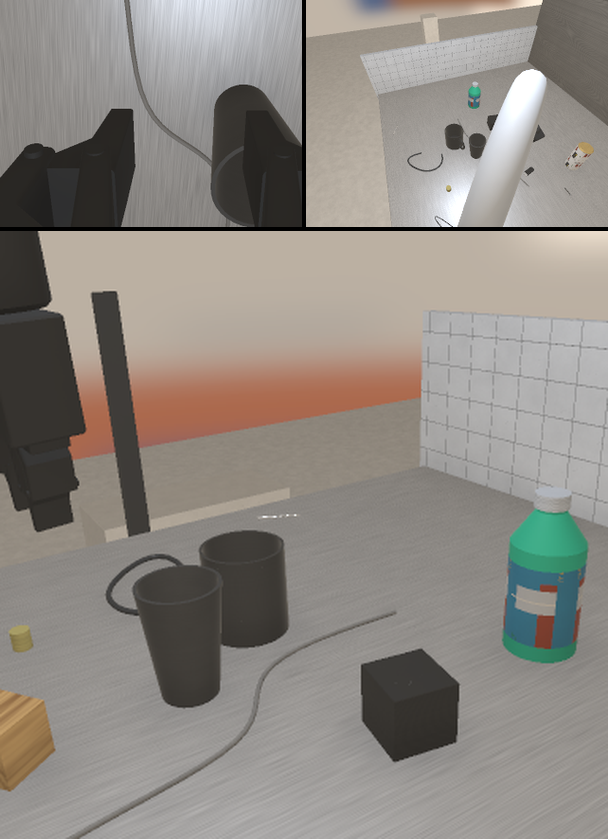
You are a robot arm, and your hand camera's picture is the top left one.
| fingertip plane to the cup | 12 centimetres |
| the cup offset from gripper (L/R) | 3 centimetres right |
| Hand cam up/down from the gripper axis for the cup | down |
